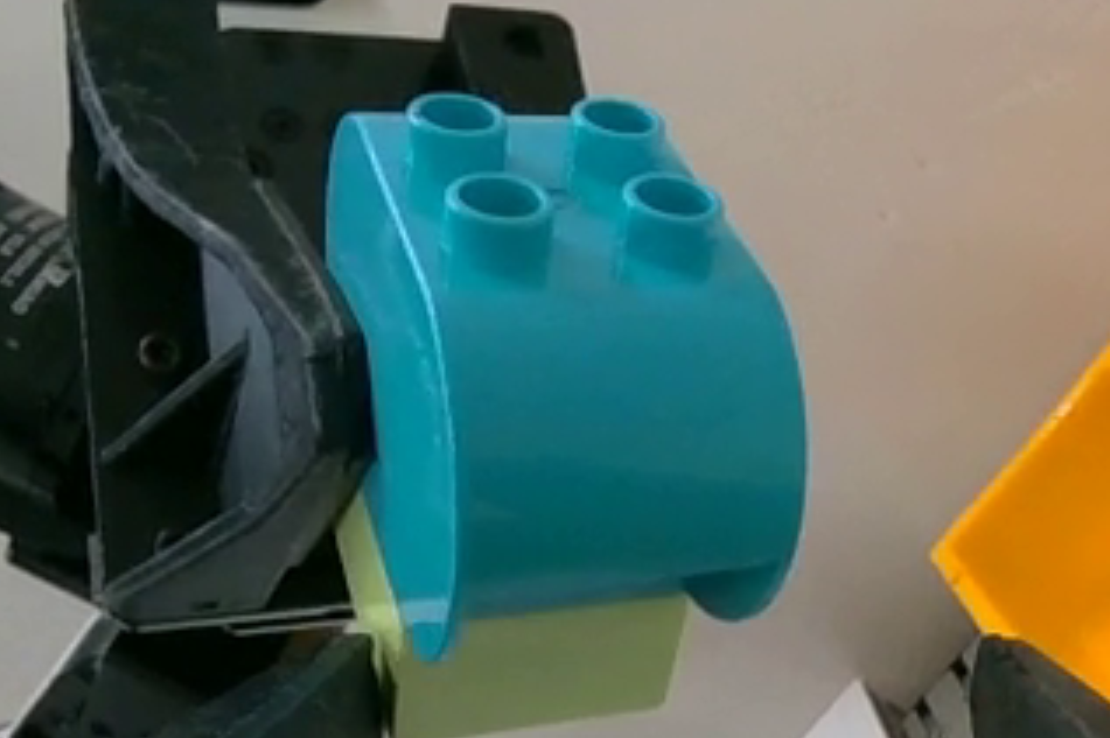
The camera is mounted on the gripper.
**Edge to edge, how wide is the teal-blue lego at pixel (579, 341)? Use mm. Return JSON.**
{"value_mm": 38}

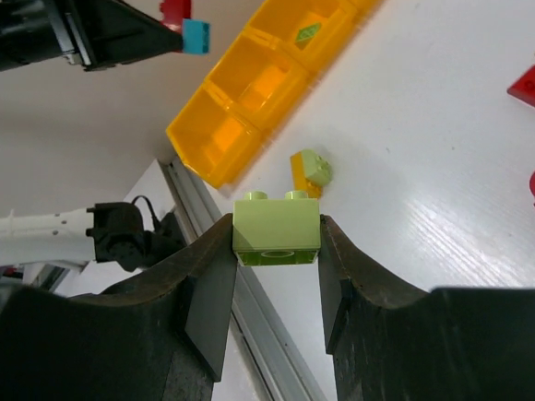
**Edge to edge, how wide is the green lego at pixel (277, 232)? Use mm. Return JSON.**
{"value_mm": 31}

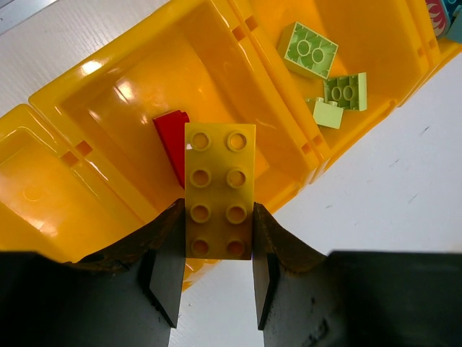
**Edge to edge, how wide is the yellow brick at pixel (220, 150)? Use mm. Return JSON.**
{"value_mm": 31}

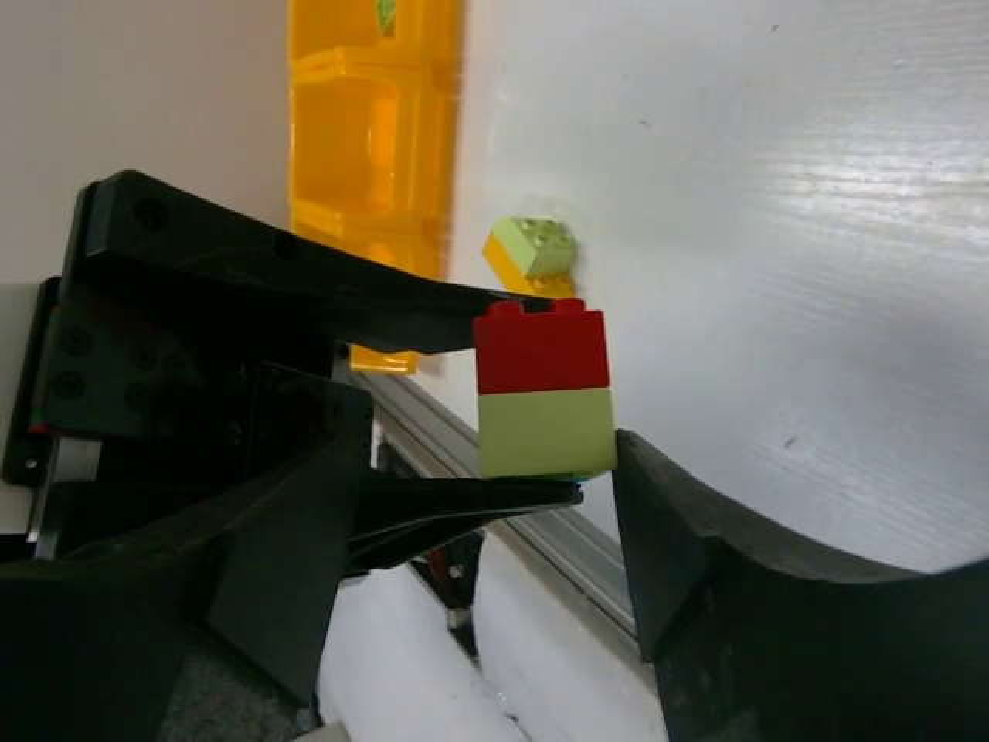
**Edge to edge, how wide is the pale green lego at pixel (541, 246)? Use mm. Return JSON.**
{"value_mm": 44}

